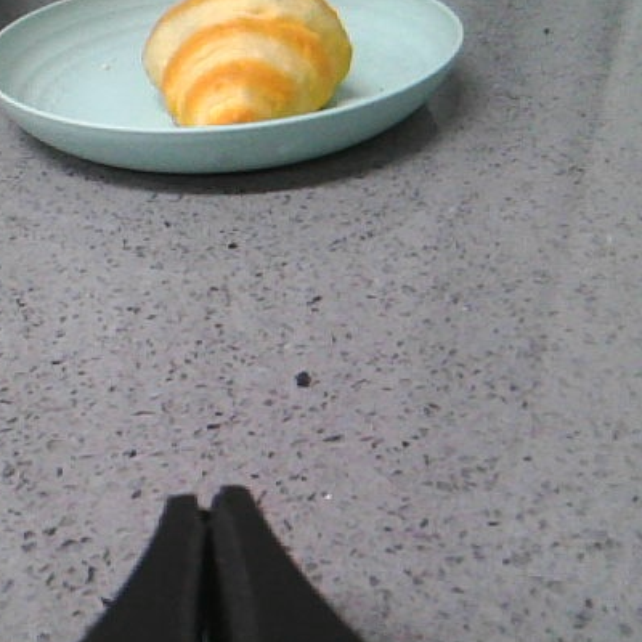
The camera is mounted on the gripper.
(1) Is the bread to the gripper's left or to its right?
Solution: right
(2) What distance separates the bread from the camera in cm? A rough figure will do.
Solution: 29 centimetres
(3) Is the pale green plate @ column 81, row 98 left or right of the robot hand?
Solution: left
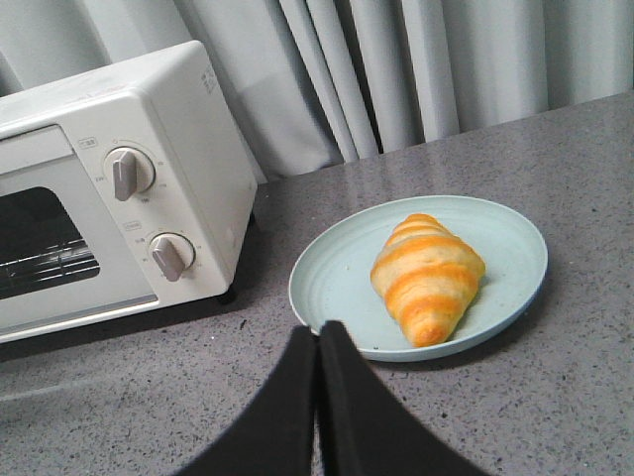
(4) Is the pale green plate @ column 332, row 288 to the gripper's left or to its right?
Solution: right
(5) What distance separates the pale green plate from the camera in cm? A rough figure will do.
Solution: 42 centimetres
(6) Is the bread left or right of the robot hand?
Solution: right
